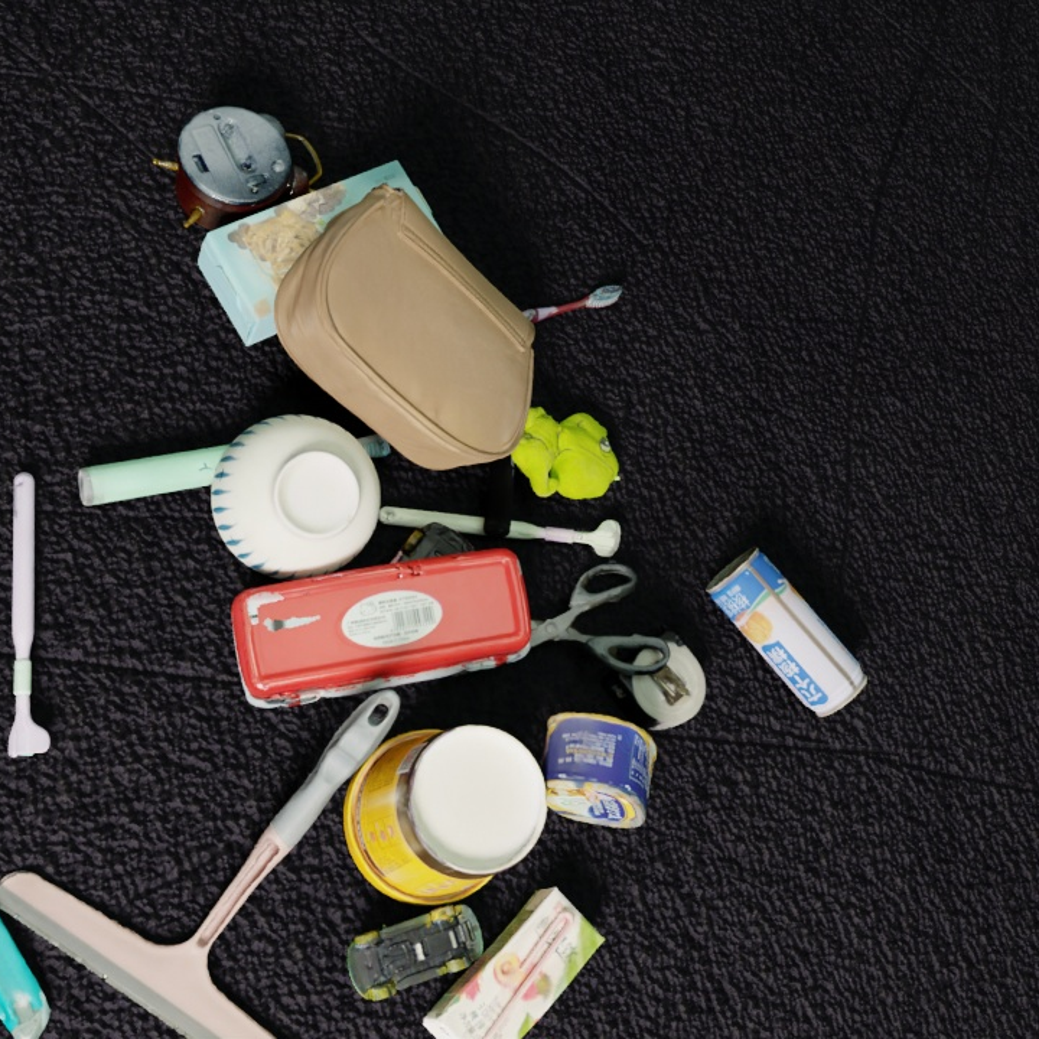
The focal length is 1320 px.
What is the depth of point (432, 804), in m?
0.811
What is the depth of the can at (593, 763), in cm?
90.0
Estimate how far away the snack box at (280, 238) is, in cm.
99.4
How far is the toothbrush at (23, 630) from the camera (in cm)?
85.9
